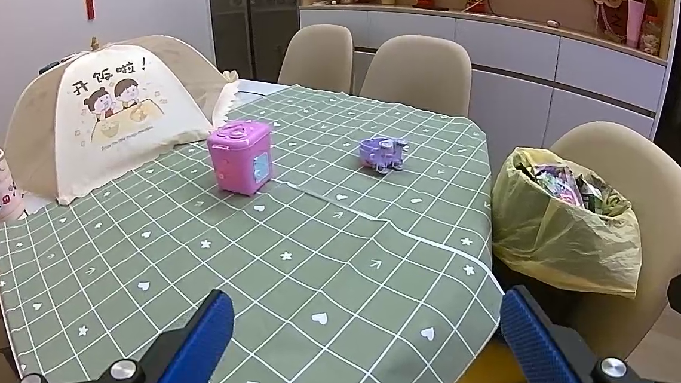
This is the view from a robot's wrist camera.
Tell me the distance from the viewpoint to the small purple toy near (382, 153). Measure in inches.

Its depth is about 23.1 inches.

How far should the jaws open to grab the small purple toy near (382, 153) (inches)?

The small purple toy near (382, 153): about 3.2 inches.

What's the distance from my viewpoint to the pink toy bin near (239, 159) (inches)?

The camera is 19.6 inches from the pink toy bin near (239, 159).

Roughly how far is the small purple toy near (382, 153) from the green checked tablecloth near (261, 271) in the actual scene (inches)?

11.0 inches

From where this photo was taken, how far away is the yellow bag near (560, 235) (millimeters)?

I'd estimate 419 millimeters.

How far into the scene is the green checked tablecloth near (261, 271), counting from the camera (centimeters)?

It's roughly 41.0 centimeters from the lens.

